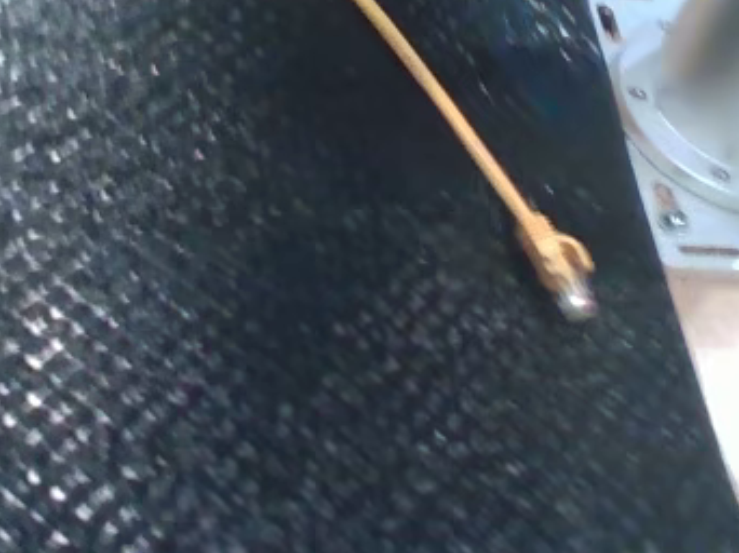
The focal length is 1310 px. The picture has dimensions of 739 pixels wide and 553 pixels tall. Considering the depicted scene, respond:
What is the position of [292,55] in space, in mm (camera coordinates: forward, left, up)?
(480, 28, 81)

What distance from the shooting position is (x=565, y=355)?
424 millimetres

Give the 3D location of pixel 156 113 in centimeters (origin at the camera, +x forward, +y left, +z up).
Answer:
(44.6, 7.3, 5.6)

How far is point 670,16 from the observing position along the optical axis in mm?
669

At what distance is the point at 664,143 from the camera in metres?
0.594

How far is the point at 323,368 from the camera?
395 millimetres

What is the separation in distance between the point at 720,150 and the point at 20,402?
351 mm

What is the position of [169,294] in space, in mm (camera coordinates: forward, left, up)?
(398, 61, -6)

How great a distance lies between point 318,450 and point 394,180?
116mm

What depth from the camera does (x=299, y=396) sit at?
38.6 centimetres

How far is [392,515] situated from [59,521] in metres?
0.091

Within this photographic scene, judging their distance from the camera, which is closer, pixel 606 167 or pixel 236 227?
pixel 236 227

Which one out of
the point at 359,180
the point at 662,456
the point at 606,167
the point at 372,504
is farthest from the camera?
the point at 606,167

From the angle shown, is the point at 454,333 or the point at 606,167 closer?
the point at 454,333

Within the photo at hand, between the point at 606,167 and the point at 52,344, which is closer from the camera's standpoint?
the point at 52,344

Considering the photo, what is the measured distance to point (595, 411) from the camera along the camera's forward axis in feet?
1.352

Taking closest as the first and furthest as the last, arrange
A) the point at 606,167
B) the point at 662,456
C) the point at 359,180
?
the point at 662,456, the point at 359,180, the point at 606,167

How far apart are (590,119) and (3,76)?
0.716 feet

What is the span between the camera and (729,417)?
20.47 inches

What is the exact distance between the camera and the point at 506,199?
0.459m

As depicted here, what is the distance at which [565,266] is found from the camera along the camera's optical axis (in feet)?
1.447

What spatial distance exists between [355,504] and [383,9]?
22.0cm

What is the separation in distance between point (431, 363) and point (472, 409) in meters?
0.019
